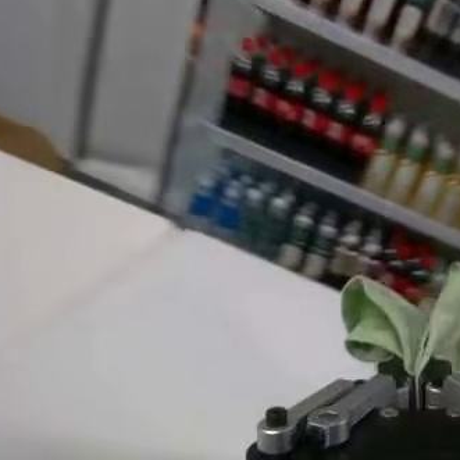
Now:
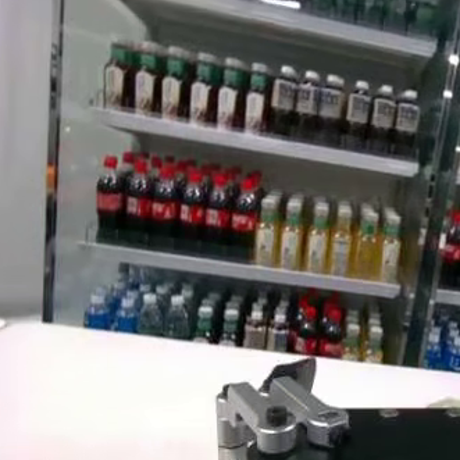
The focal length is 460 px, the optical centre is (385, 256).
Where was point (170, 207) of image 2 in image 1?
[295, 108]
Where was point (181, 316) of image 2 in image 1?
[278, 219]
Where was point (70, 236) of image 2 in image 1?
[193, 111]
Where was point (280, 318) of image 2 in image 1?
[374, 248]
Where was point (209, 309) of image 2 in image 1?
[307, 219]
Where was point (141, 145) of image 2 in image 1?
[272, 31]
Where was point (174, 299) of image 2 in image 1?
[275, 200]
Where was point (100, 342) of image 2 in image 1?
[260, 273]
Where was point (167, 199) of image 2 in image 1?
[294, 99]
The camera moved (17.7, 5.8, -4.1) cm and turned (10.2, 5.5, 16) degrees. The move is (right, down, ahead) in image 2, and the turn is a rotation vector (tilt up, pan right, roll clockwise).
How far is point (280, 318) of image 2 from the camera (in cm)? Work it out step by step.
Same point in image 1: (374, 248)
Lens distortion: small
Without the rotation = (374, 248) rotated by (-10.2, -5.5, -16) degrees = (339, 339)
Disparity in x = 339 - 280 = 59 px
Pixels from centre = 339 - 385 = -46 px
Depth = (focal length * move right - pixels from centre * move ahead) / disparity = (460 * 17.7 - (-46) * (-4.1)) / 59 = (8142 - 188.6) / 59 = 7953.4 / 59 = 134.8 cm
